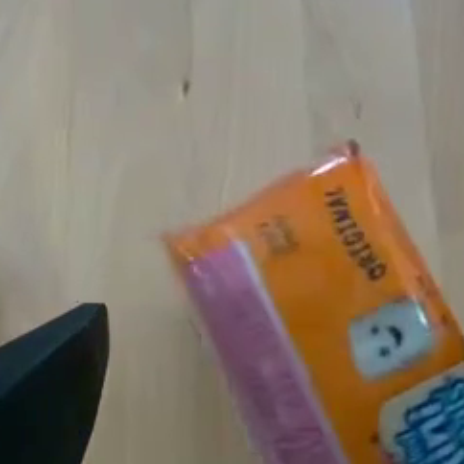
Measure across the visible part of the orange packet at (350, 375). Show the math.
Actual size: about 3.9 cm
Opposite edges: (249, 426), (454, 323)
Size in pixels = sqrt((454 - 249)^2 + (426 - 323)^2) = 229 px
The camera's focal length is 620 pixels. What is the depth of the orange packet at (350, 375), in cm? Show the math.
Distance = focal length * actual size / size in pixels = 620 * 3.9 / 229 = 10.6 cm
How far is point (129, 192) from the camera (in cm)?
23.7
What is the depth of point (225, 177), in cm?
24.1
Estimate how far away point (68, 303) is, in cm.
22.6
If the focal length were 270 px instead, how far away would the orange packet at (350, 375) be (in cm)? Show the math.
Distance = focal length * actual size / size in pixels = 270 * 3.9 / 229 = 4.6 cm
